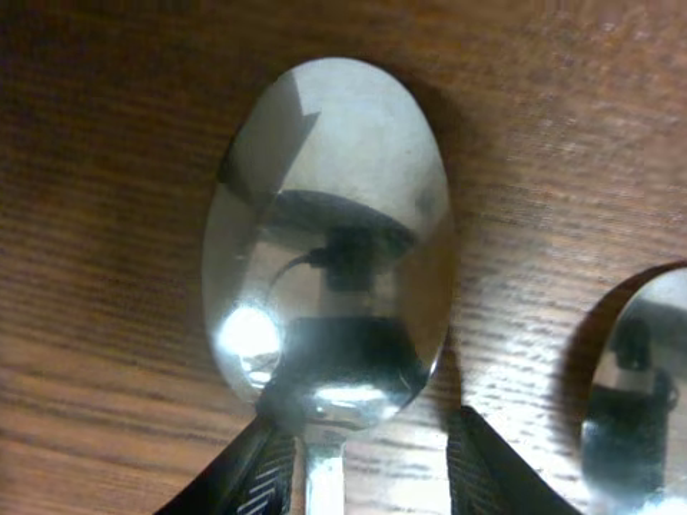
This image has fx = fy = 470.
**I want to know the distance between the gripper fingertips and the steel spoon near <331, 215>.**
About 4.6 cm.

